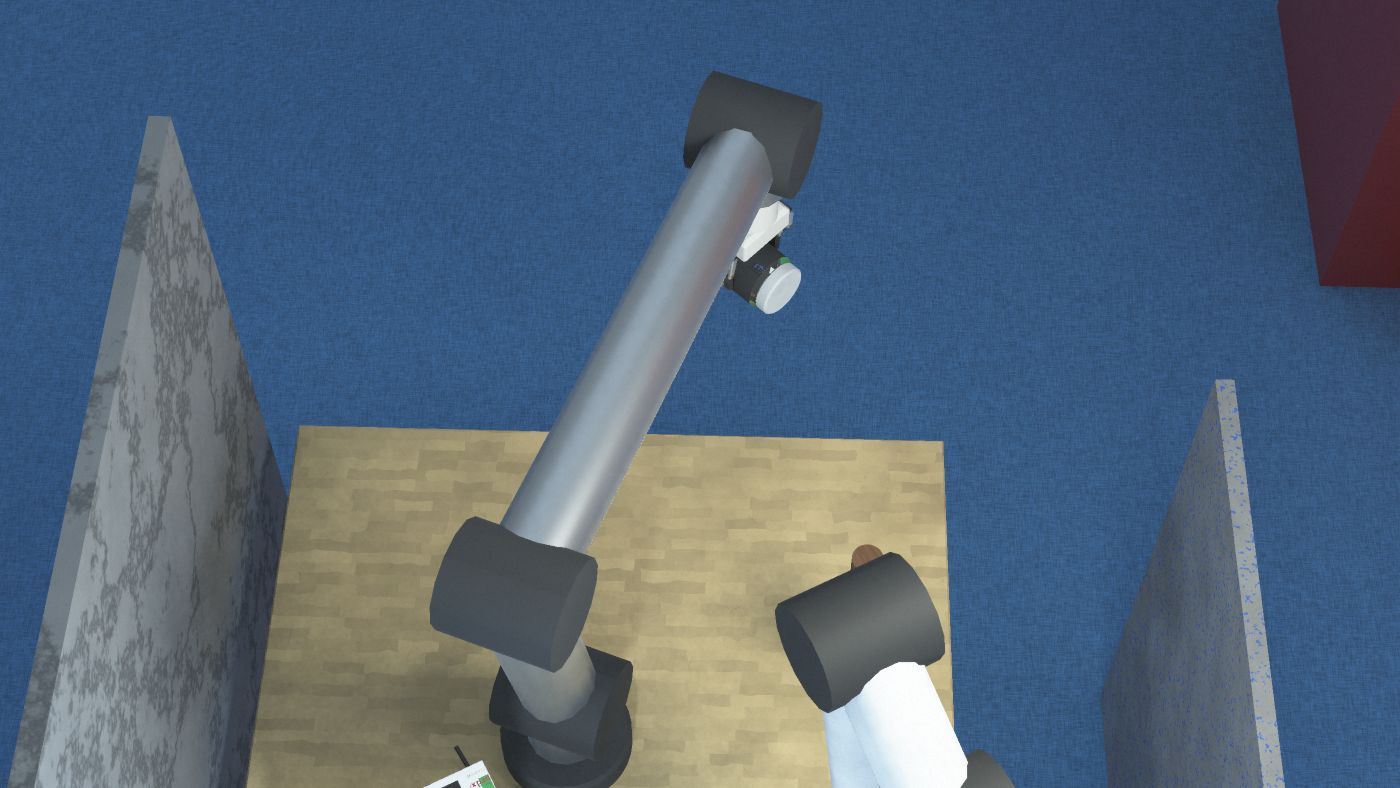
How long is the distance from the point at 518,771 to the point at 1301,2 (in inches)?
78.13

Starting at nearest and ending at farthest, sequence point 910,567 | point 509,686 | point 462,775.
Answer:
point 910,567
point 462,775
point 509,686

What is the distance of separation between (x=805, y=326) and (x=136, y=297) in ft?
5.009

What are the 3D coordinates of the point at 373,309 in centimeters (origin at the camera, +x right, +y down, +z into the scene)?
(-48.8, -12.6, 329.8)

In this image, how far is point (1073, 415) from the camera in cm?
320.0

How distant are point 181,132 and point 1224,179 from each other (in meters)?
1.636

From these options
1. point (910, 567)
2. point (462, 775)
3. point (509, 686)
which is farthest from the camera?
point (509, 686)

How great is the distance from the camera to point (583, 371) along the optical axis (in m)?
1.943

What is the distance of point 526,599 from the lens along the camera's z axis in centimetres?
177.4

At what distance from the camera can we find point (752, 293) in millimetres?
2306

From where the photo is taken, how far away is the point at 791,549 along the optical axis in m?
2.336

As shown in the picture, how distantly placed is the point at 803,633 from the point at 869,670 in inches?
2.35

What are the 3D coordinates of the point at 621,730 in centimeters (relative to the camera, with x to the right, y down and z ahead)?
(-7.8, 33.3, 218.5)

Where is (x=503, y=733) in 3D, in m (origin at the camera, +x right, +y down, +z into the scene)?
(-0.194, 0.336, 2.184)

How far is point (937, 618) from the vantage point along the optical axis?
175.1 centimetres

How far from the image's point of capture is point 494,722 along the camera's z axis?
2.112 metres

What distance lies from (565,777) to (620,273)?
130.2cm

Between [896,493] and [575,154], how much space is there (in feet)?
4.121

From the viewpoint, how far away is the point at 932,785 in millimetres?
1745

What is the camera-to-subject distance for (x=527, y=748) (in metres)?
2.174

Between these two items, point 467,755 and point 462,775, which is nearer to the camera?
point 462,775

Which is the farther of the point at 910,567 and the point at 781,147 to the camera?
the point at 781,147
